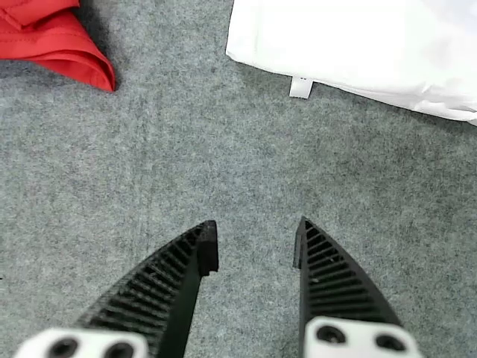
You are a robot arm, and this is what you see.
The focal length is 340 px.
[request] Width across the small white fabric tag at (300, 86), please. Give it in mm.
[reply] 14 millimetres
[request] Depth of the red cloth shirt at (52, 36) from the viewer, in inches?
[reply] 8.8 inches
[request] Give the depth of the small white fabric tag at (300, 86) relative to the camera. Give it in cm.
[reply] 24.3 centimetres
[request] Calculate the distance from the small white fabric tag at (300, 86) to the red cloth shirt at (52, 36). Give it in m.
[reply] 0.171 metres
